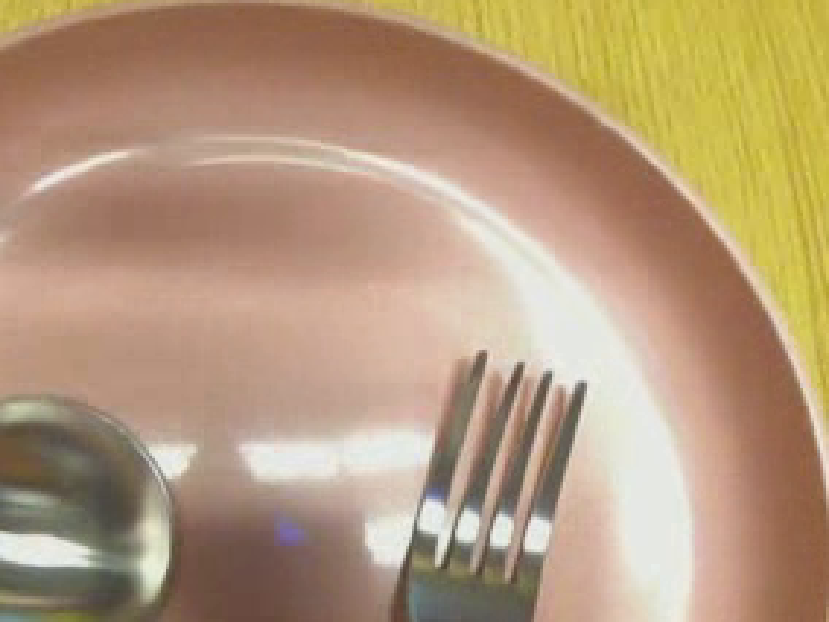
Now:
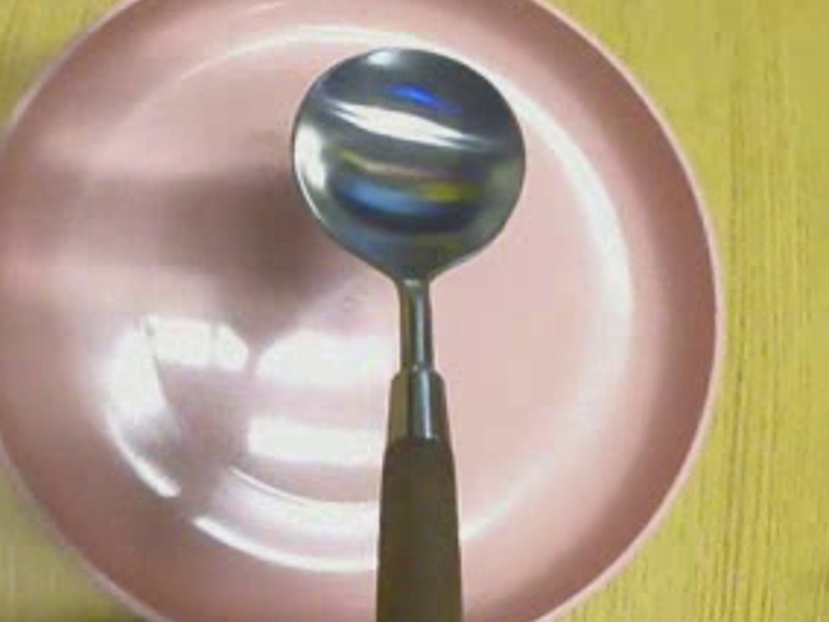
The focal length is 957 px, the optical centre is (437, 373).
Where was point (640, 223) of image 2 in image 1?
[681, 363]
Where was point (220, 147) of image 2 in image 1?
out of view
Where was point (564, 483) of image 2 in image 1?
out of view
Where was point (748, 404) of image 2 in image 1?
out of view
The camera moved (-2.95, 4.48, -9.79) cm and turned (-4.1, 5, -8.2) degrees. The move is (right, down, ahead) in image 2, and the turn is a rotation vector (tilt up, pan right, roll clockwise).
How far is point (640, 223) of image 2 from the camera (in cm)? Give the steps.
Same point in image 1: (681, 363)
Lens distortion: too large to triangulate
Estimated depth ≈ 27.8 cm
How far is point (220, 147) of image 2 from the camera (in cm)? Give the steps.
Same point in image 1: out of view, so can't triangulate
Estimated depth ≈ 24.3 cm
